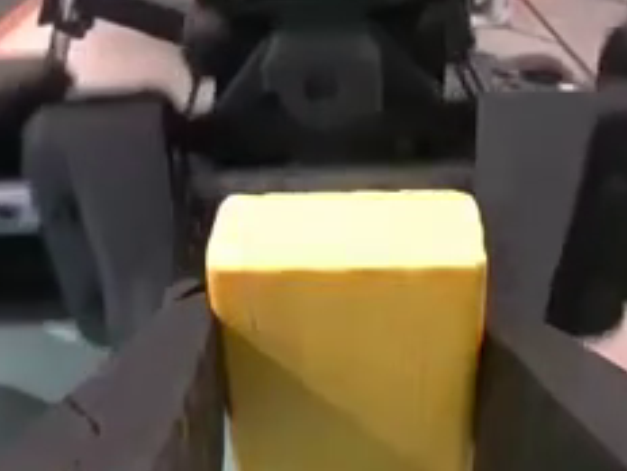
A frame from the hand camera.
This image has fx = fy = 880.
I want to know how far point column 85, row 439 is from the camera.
About 6.8 cm from the camera.

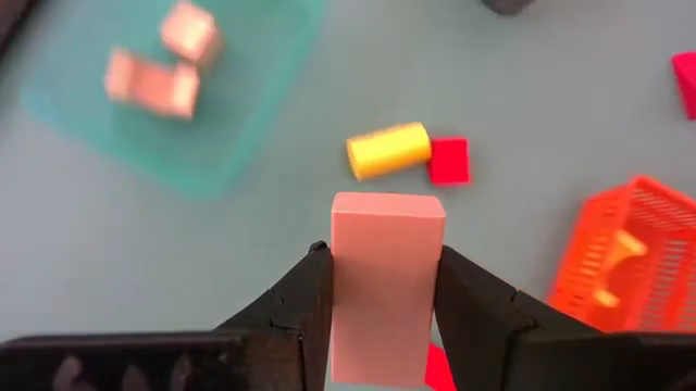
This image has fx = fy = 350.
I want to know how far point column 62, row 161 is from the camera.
About 26.6 cm from the camera.

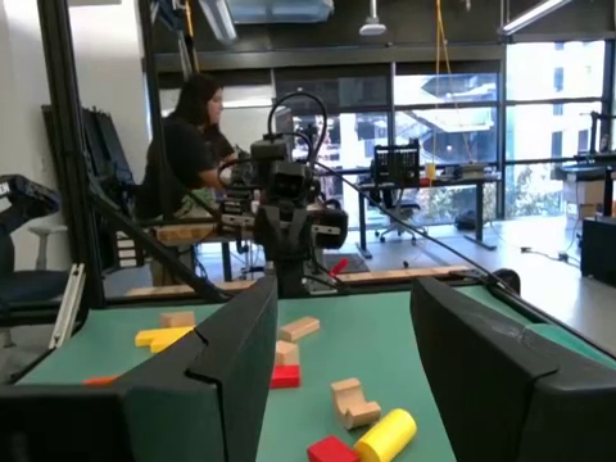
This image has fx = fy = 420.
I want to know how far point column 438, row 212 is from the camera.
About 507.2 cm from the camera.

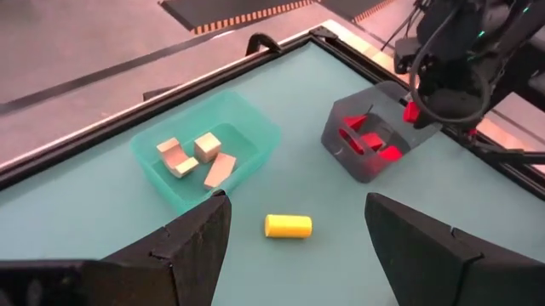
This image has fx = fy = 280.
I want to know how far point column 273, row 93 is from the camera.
About 56.4 cm from the camera.

